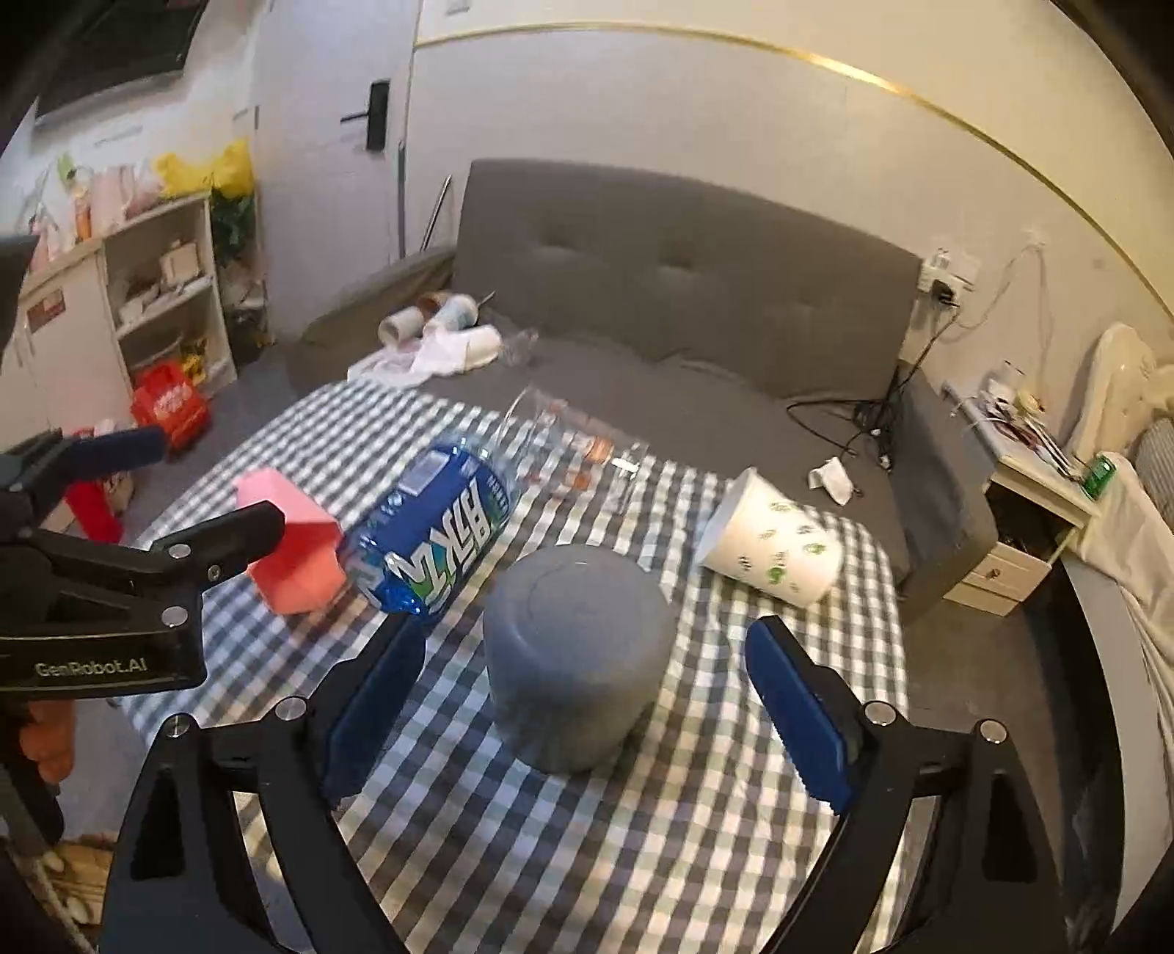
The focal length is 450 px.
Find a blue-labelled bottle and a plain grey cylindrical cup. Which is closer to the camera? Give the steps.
Blue-labelled bottle: pixel (417, 544), depth ≈ 21.3 cm
Plain grey cylindrical cup: pixel (577, 627), depth ≈ 14.5 cm
Compare the depths: 14.5 < 21.3
Closer to the camera: plain grey cylindrical cup
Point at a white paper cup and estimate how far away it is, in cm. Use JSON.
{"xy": [760, 538], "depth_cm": 25.3}
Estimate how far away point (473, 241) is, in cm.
104.1
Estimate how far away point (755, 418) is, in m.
0.89
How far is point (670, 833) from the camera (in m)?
0.17
